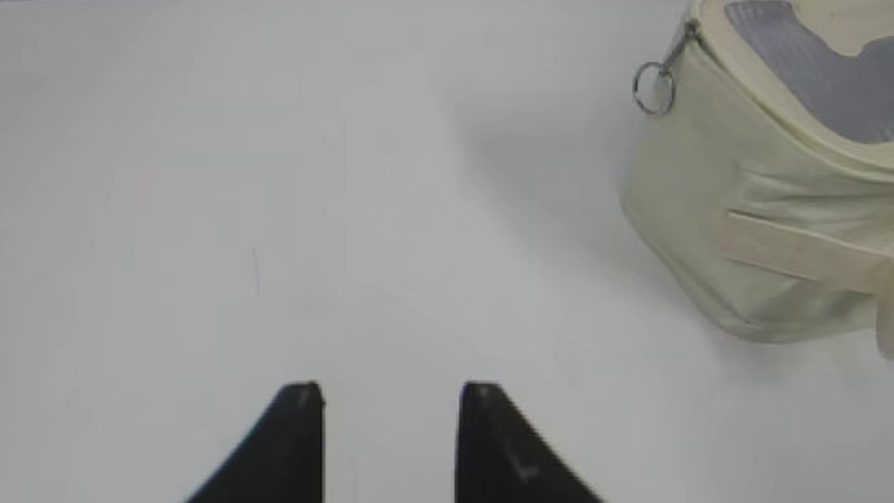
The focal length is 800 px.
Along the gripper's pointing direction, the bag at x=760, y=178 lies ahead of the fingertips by 25.0cm.
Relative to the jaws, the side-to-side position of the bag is 17.2cm to the right.
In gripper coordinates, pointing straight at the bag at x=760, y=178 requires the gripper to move down.
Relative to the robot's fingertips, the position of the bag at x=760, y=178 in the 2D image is higher.
